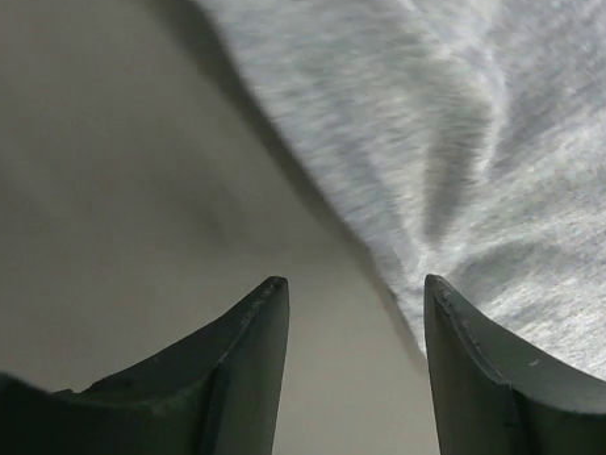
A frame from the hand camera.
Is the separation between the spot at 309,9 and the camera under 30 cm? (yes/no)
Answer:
yes
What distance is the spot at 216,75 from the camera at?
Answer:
approx. 14.1 cm
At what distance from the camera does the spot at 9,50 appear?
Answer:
approx. 13.0 cm
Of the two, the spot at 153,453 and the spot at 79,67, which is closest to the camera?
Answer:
the spot at 153,453
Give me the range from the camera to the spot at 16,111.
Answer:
approx. 13.6 cm
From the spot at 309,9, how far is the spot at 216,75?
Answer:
approx. 3.1 cm
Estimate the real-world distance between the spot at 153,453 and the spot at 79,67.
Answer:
approx. 10.9 cm
